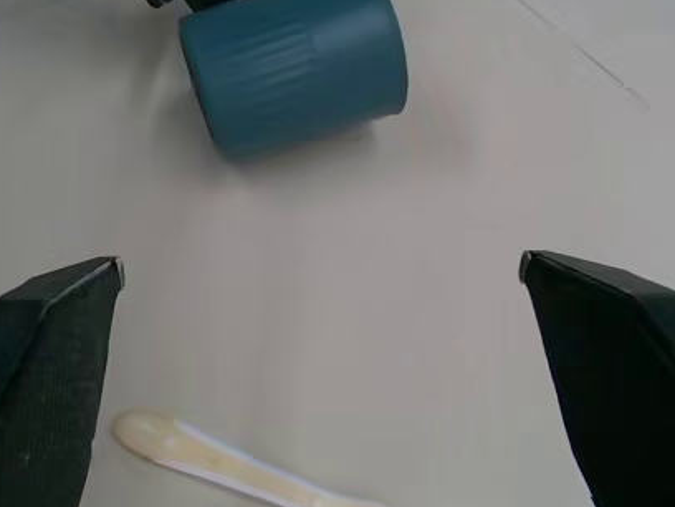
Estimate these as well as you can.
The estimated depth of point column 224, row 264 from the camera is 302 millimeters.
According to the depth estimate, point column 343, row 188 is 335 millimeters from the camera.
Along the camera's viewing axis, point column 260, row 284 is 296 millimeters out.
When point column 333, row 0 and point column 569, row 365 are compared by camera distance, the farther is point column 333, row 0.
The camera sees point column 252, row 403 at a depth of 266 millimeters.
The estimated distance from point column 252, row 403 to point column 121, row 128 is 179 millimeters.
